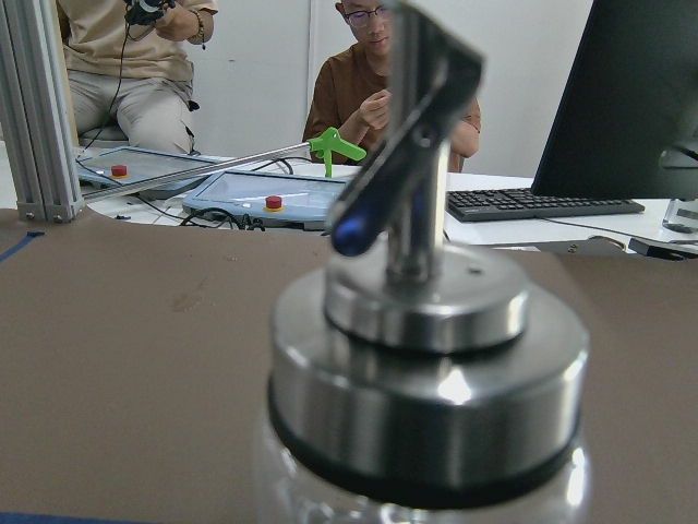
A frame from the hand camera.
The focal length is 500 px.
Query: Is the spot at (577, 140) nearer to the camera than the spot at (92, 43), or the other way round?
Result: spot at (577, 140)
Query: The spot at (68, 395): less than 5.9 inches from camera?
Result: no
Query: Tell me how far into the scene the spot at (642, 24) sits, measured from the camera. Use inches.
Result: 23.8
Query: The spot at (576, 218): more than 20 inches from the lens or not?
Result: yes
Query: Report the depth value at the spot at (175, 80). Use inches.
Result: 62.3
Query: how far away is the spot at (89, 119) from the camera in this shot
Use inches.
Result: 60.5
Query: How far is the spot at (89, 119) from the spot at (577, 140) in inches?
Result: 56.1
